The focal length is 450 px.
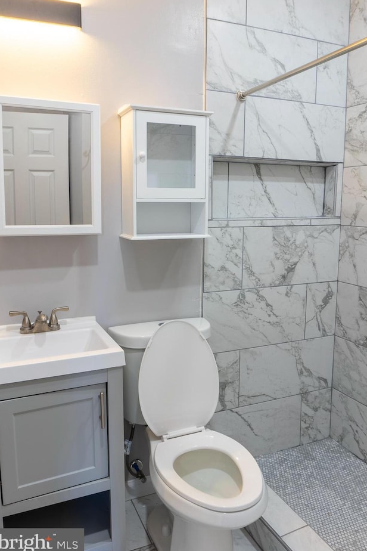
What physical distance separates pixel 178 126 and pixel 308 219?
93 cm

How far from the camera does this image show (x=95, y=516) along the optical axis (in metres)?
1.89

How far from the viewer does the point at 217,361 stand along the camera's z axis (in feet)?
7.47

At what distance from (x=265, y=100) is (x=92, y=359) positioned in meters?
1.52

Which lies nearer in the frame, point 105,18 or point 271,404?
point 105,18

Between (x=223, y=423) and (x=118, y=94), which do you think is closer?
(x=118, y=94)

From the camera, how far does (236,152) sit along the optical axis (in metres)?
2.21

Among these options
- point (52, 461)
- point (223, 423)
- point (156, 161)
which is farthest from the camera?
point (223, 423)

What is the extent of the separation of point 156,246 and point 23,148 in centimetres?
71

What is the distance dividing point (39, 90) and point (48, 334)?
3.20ft

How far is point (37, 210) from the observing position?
70.1 inches

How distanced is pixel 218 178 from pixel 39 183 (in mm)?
903

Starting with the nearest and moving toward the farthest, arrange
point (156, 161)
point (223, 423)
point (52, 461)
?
point (52, 461), point (156, 161), point (223, 423)

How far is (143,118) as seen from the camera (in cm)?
183

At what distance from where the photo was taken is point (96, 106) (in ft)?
5.93

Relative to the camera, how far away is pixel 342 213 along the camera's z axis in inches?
99.7

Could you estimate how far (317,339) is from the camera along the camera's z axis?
2.58 meters

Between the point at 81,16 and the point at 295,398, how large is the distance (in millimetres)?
2152

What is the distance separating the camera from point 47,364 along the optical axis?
152 centimetres

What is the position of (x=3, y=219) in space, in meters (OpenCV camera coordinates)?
(-0.69, -0.21, 1.72)

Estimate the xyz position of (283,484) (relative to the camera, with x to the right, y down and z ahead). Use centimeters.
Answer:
(49, 102, 222)

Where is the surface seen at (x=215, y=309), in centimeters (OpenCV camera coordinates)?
(16, 17, 226)
